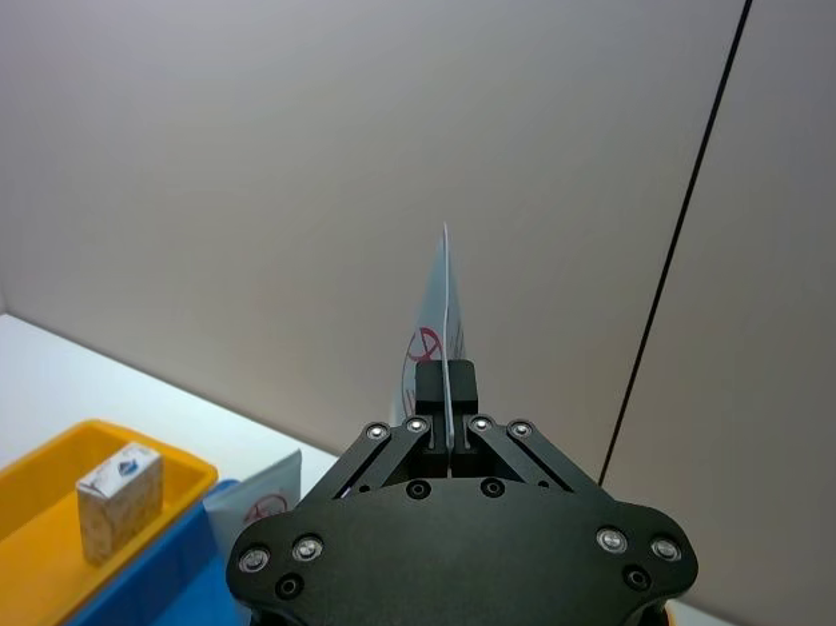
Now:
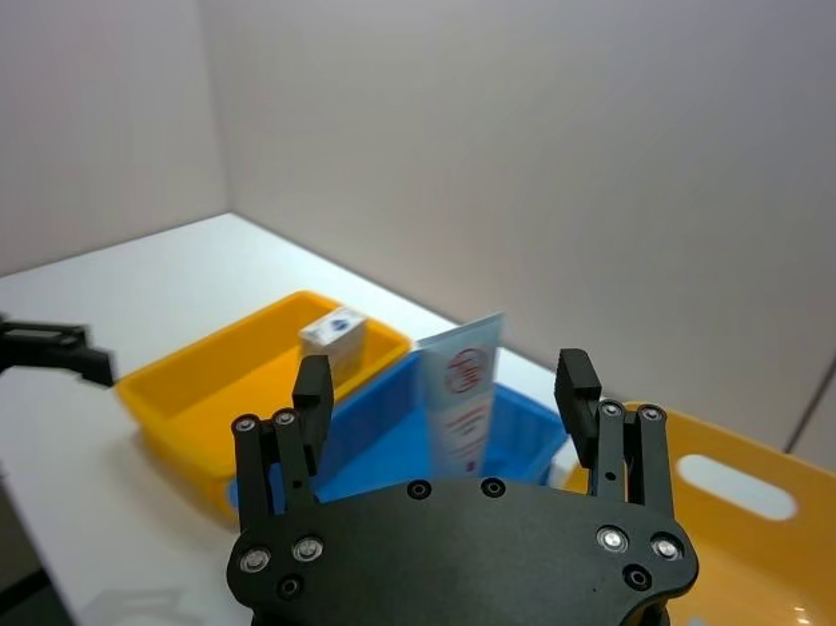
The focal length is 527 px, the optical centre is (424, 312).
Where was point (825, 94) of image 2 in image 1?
[568, 232]
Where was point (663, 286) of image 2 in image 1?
hidden
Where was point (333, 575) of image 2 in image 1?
on the gripper
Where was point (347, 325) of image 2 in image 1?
[137, 466]
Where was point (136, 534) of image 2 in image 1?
out of view
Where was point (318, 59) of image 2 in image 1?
[101, 160]
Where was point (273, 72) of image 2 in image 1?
[48, 169]
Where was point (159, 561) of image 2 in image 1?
out of view
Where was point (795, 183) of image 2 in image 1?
[557, 303]
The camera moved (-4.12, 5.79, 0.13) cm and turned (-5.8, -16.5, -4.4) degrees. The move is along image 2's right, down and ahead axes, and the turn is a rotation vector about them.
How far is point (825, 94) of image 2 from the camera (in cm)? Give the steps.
Match in image 1: (568, 232)
Lens distortion: small
Without the rotation = (568, 232) rotated by (5.8, 16.5, 4.4) degrees = (765, 181)
Disparity in y = 181 - 94 = 87 px
Pixels from centre = 181 - 312 = -131 px
Depth = (focal length · move down - pixels from centre · move ahead) / disparity = (527 · 5.79 - (-131) · 0.13) / 87 = (3051.33 - (-17.03)) / 87 = 3068.36 / 87 = 35.3 cm
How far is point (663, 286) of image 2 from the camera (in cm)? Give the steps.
Match in image 1: hidden, so can't triangulate
Depth ≈ 47.8 cm
